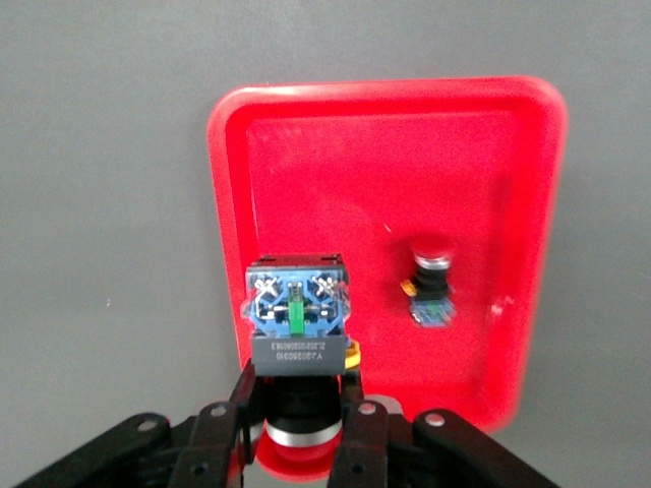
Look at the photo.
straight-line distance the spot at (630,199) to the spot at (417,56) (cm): 21.9
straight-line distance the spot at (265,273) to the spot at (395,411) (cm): 8.3
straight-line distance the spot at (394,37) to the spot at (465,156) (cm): 10.7
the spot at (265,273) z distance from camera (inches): 5.4
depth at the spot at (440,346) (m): 0.389
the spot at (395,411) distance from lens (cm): 16.7
